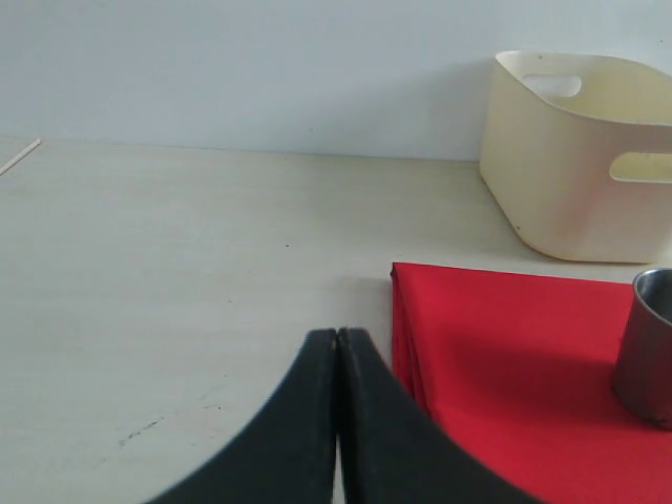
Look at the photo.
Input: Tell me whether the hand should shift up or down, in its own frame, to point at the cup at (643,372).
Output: Down
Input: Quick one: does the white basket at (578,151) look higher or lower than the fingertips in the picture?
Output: Higher
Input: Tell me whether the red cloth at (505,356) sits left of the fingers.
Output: No
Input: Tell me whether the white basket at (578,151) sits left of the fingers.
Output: No
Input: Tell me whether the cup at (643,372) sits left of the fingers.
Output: No
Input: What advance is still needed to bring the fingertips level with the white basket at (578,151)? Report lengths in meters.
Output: 0.328 m
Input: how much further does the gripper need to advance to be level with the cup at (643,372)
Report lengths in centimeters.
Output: 15.6 cm
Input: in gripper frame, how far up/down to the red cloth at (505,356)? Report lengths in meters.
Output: 0.132 m down
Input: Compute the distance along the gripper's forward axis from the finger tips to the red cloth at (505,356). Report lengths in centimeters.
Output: 19.7 cm
